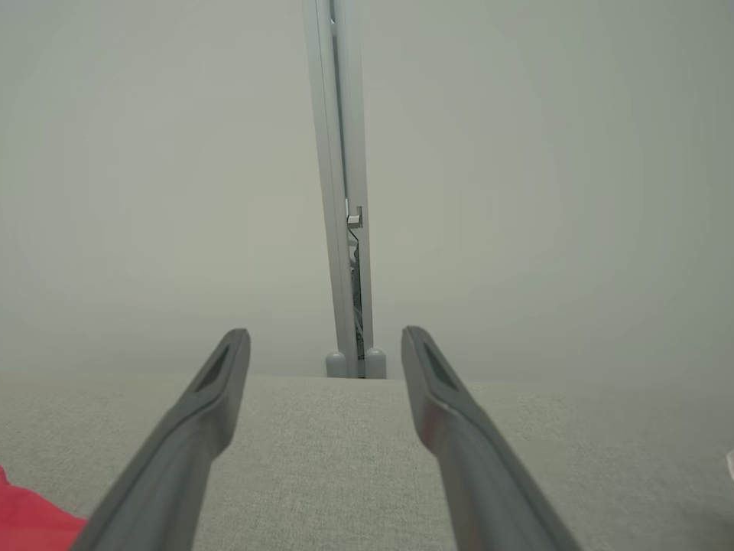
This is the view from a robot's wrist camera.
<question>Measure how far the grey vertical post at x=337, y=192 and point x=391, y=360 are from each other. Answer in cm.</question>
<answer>32.1 cm</answer>
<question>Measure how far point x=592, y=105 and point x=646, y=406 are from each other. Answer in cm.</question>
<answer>41.0 cm</answer>
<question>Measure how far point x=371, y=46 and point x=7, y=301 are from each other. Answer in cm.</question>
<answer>90.3 cm</answer>
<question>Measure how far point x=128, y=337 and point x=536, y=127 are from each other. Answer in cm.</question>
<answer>82.5 cm</answer>
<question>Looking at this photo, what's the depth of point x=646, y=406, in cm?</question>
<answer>34.9 cm</answer>
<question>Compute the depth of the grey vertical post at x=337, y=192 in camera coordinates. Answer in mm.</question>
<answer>627 mm</answer>
